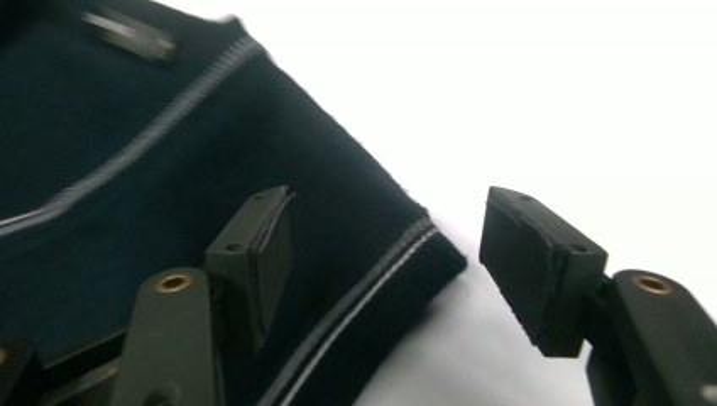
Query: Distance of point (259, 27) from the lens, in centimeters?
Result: About 21.5 centimeters.
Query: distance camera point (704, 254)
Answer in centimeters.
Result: 14.2 centimeters from the camera.
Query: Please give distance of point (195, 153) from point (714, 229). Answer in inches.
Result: About 8.8 inches apart.
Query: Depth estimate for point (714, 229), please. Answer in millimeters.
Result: Looks like 147 millimeters.
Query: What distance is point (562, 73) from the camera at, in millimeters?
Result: About 193 millimeters from the camera.
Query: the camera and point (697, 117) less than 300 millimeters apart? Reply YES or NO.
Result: YES.
